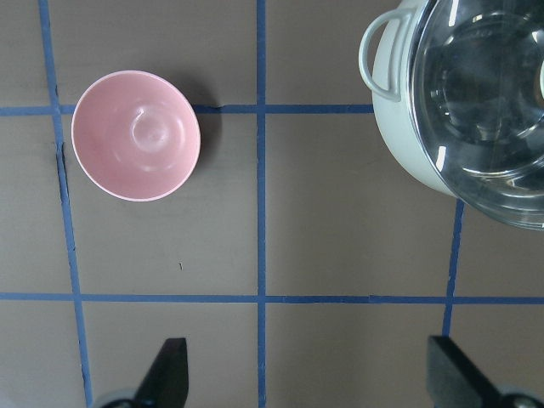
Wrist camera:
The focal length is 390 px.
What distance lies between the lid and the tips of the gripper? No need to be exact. 14 inches.
